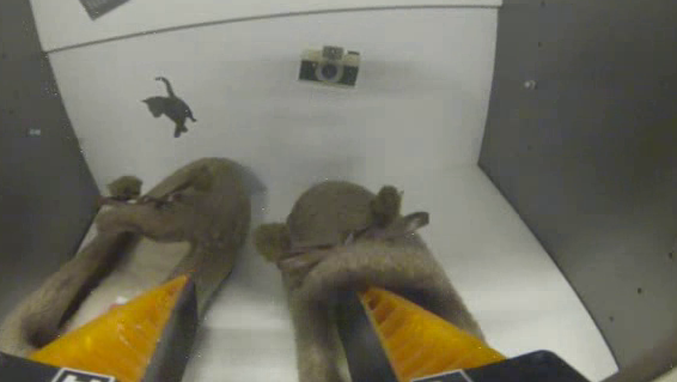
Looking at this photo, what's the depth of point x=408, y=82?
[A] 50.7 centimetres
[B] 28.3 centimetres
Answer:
[B] 28.3 centimetres
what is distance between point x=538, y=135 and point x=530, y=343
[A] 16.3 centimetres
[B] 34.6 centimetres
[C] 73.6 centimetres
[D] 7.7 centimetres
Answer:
[A] 16.3 centimetres
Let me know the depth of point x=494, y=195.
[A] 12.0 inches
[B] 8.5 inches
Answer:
[A] 12.0 inches
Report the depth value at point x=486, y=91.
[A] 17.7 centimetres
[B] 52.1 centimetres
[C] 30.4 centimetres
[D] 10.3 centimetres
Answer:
[C] 30.4 centimetres
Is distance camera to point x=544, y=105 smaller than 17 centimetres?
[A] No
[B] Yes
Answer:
[A] No
